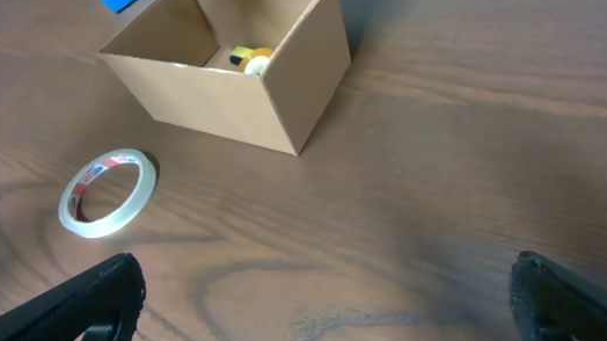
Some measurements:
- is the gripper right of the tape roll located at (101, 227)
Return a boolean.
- True
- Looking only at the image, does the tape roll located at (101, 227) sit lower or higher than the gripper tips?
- Higher.
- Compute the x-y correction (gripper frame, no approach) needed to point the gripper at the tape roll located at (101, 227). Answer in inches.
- Left: 8.1 inches, then down: 5.5 inches.
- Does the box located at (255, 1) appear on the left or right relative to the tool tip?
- Left.
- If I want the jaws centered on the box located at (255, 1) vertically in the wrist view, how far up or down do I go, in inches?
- Up: 1.8 inches.
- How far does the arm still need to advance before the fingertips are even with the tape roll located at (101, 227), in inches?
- 8.2 inches.
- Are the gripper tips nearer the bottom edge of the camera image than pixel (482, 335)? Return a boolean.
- False.
